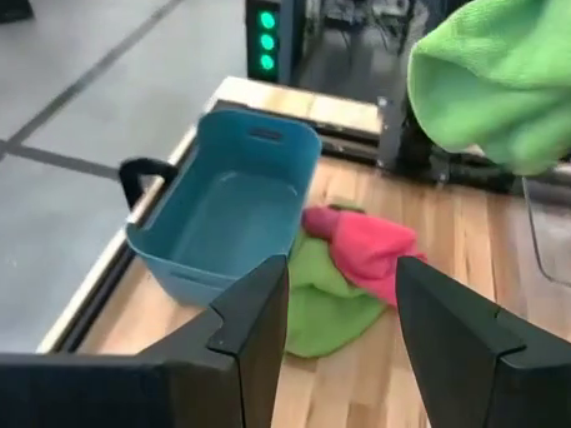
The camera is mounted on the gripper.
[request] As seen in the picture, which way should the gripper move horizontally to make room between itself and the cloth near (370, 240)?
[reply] Left
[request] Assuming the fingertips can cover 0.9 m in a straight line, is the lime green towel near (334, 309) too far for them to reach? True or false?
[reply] False
